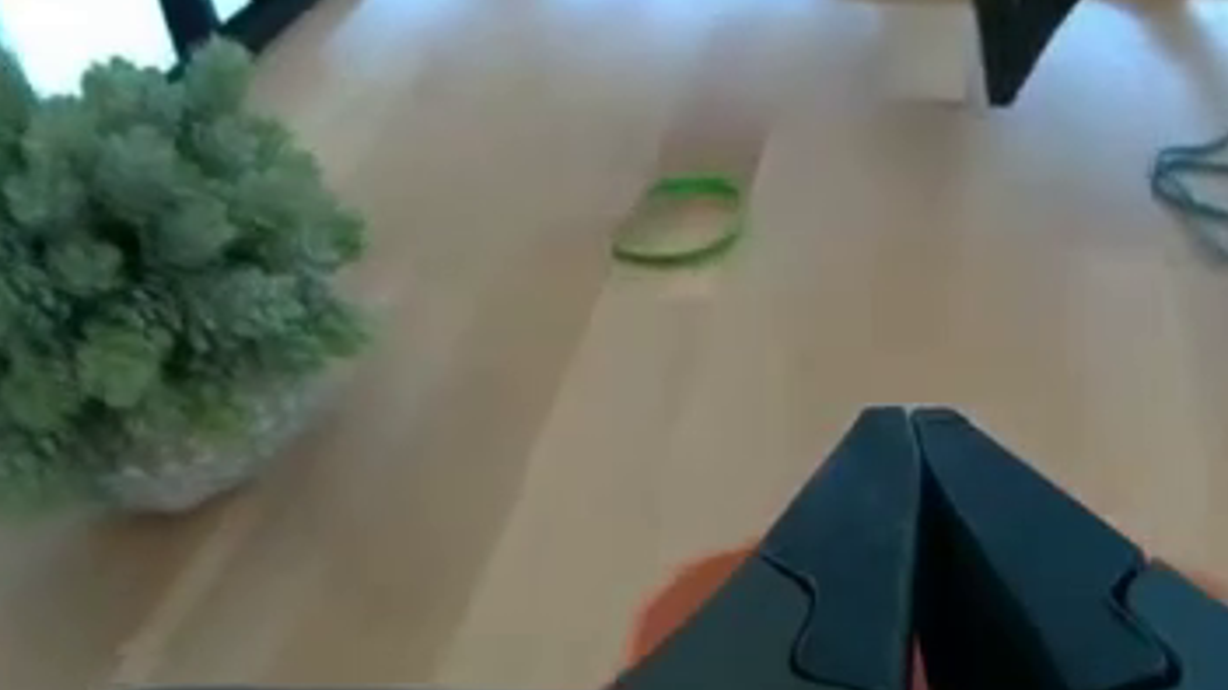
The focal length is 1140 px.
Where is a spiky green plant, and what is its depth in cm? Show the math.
Pixel: (78, 299)
Opposite edges: (71, 94), (77, 501)
Size in the image = sqrt((77 - 71)^2 + (501 - 94)^2) = 407 px
Physical size: about 11.1 cm
Depth = focal length * physical size / size in the image = 1140 * 11.1 / 407 = 31.1 cm
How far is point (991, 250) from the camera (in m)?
0.481
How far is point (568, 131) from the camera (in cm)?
55.6
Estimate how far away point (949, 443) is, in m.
0.097
